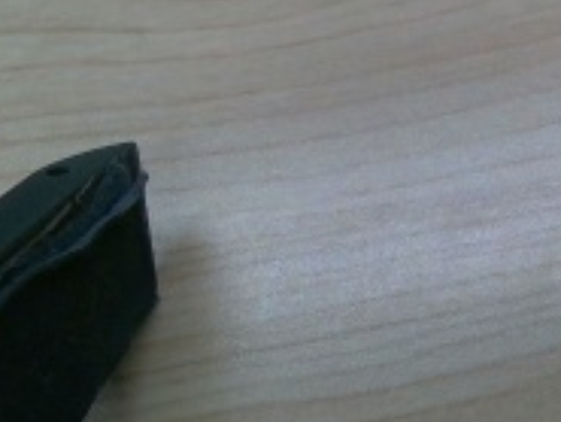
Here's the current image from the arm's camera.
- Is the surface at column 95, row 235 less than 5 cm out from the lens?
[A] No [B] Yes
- A
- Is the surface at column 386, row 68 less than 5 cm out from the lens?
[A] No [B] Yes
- A
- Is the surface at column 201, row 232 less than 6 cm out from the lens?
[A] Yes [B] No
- B
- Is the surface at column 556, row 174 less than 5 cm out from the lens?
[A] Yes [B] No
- B
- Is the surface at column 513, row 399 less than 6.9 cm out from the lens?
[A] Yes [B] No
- B
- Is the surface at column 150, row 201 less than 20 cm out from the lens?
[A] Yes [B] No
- A
